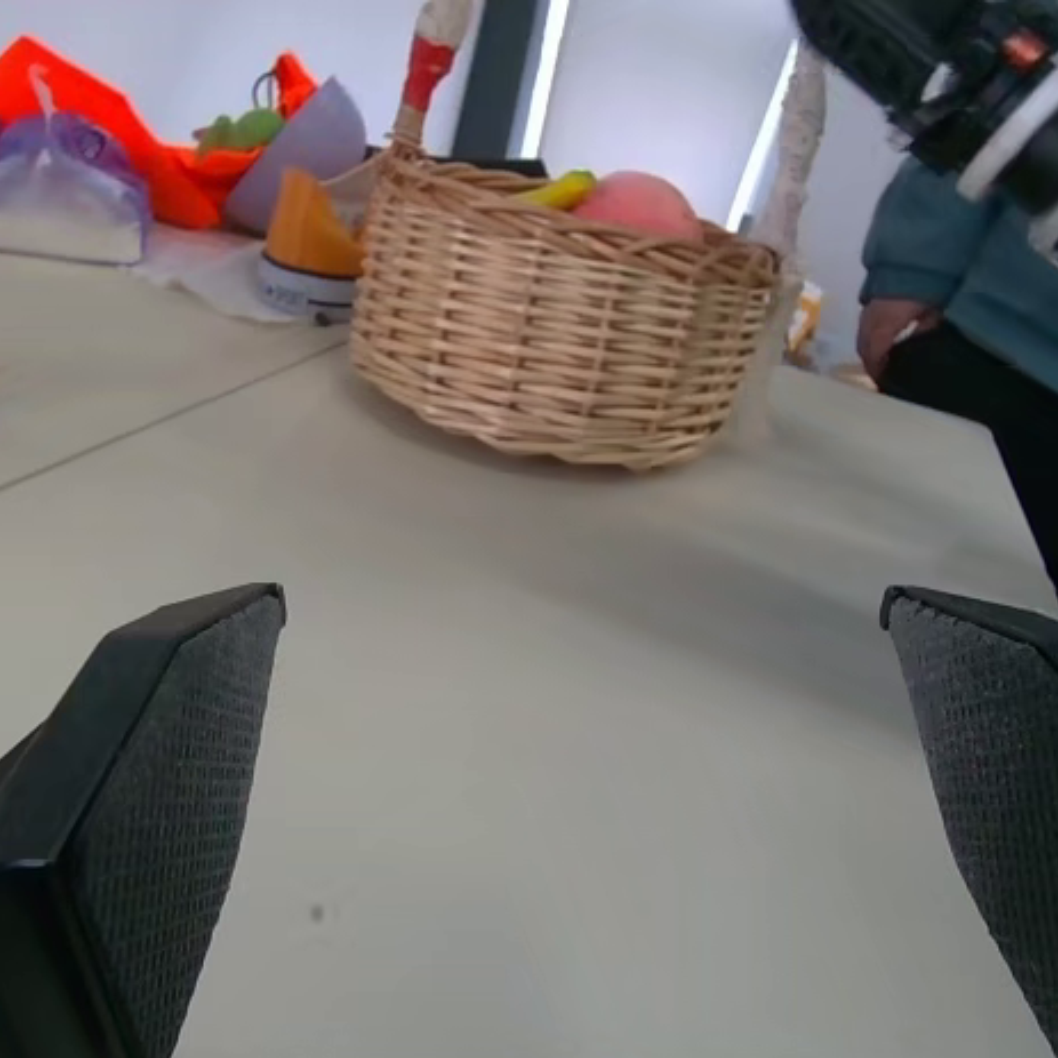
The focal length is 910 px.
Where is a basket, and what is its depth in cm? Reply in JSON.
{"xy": [542, 332], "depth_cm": 36.9}
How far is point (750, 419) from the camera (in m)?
0.50
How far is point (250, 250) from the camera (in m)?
0.59
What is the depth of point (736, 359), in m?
0.42
